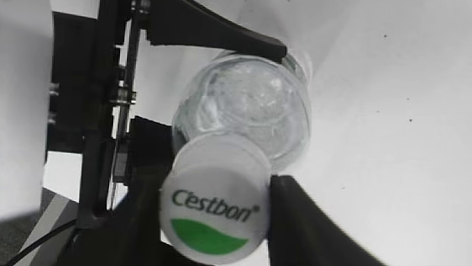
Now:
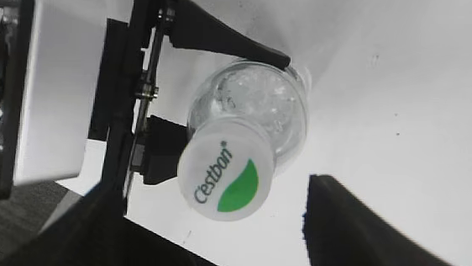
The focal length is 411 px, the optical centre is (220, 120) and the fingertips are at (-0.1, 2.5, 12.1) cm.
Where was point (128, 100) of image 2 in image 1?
[101, 108]
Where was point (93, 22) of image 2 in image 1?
[34, 31]
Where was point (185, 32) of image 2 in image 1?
[163, 26]
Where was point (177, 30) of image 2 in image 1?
[154, 24]
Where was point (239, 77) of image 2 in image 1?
[232, 71]
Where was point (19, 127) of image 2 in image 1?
out of view
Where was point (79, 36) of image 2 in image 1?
[18, 50]
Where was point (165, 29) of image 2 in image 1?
[141, 22]
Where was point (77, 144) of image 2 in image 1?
[32, 179]
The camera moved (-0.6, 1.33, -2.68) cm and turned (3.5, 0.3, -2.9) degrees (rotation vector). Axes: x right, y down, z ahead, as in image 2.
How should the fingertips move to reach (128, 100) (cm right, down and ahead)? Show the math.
In image 1: (101, 108)
Lens distortion: small
Corrected for the turn = (101, 108) rotated by (-3.5, -0.3, 2.9) degrees = (99, 127)
Shift in x = 99 - 128 = -29 px
Pixels from centre = 99 - 220 = -121 px
Depth = (focal length × move right - pixels from centre × move ahead) / shift = (411 × (-0.6) - (-121) × (-2.68)) / (-29) = (-246.6 - 324.28) / (-29) = -570.88 / (-29) = 19.7 cm
Right of the camera = (x - centre x) × depth / focal length = (128 - 220) × 19.7 / 411 = -4.4 cm
Down from the camera = (y - centre y) × depth / focal length = (100 - 120) × 19.7 / 411 = -1.0 cm
From the fingertips = (right, down, depth) - fingertips = (-4.4, -1.0, 19.7) - (-0.1, 2.5, 12.1) = (-4.3, -3.5, 7.6) cm
Between the fingers? no
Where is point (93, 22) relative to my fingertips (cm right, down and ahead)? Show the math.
In image 1: (34, 31)
Lens distortion: small
Corrected for the turn = (34, 31) rotated by (-3.5, -0.3, 2.9) degrees = (38, 48)
Shift in x = 38 - 93 = -55 px
Pixels from centre = 38 - 220 = -182 px
Depth = (focal length × move right - pixels from centre × move ahead) / shift = (411 × (-0.6) - (-182) × (-2.68)) / (-55) = (-246.6 - 487.76) / (-55) = -734.36 / (-55) = 13.4 cm
Right of the camera = (x - centre x) × depth / focal length = (93 - 220) × 13.4 / 411 = -4.1 cm
Down from the camera = (y - centre y) × depth / focal length = (22 - 120) × 13.4 / 411 = -3.2 cm
From the fingertips = (right, down, depth) - fingertips = (-4.1, -3.2, 13.4) - (-0.1, 2.5, 12.1) = (-4.0, -5.7, 1.3) cm
Between the fingers? no
